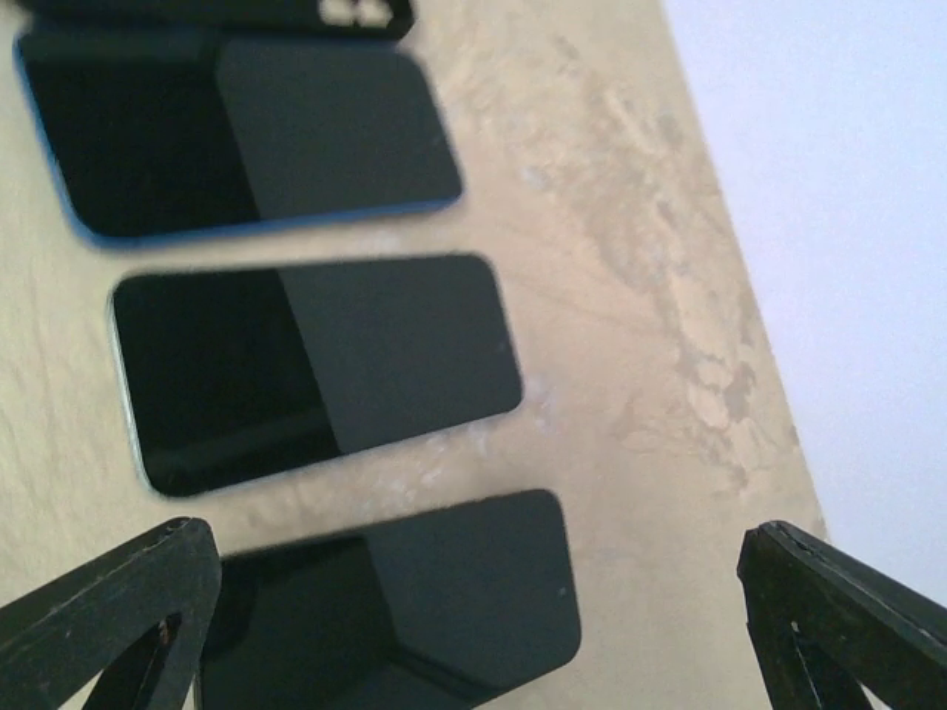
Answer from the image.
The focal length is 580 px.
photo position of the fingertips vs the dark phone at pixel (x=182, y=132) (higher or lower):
lower
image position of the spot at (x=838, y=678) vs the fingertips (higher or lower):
lower
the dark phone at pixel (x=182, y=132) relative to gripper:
97 millimeters left, 54 millimeters up, 127 millimeters forward
